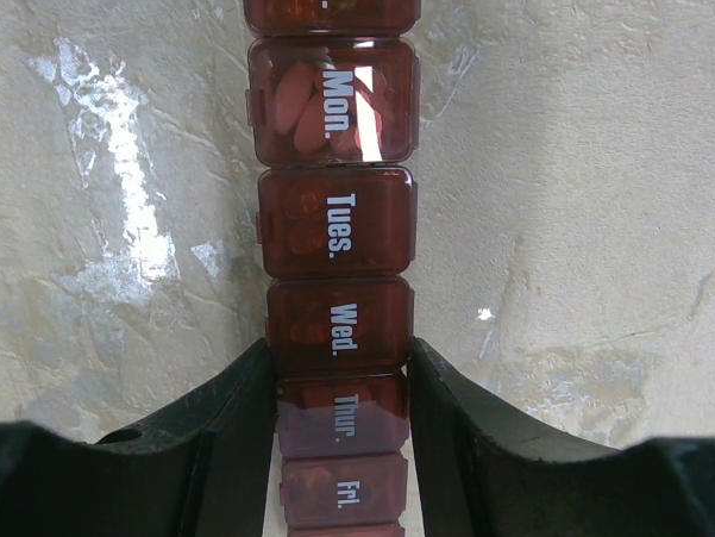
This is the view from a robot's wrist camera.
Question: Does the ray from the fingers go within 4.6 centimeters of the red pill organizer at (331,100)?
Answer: No.

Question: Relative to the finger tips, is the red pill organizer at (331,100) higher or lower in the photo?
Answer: Higher.

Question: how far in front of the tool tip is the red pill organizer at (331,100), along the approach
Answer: Approx. 2 centimeters.

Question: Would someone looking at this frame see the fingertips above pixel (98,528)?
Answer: Yes.

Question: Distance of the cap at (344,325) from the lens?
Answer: Approx. 13 centimeters.

